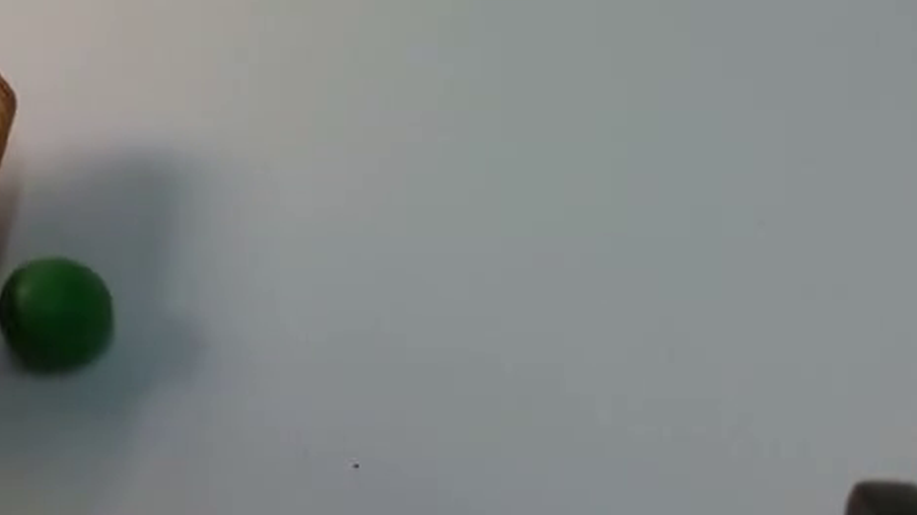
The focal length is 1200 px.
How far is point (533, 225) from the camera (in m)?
0.547
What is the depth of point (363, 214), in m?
0.555
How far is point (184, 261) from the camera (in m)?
0.537
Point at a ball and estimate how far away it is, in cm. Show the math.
Position in the image: (54, 314)
Endpoints: (55, 257), (55, 373)
Size in pixels = 373 − 257 = 116 px
True size ≈ 4.8 cm
Distance from the camera = focal length × true size ÷ size in pixels = 1200 × 4.8 ÷ 116 = 49.7 cm
